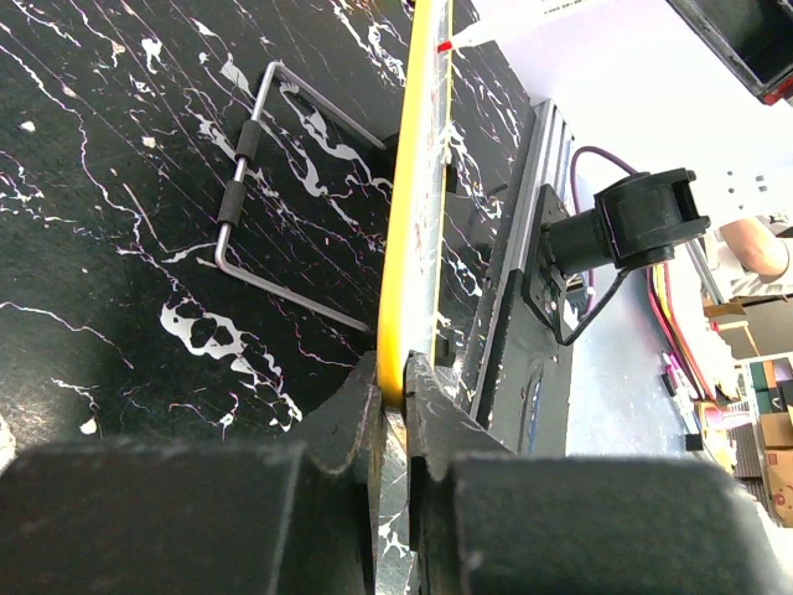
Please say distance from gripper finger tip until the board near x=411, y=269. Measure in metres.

About 0.039 m straight-line.

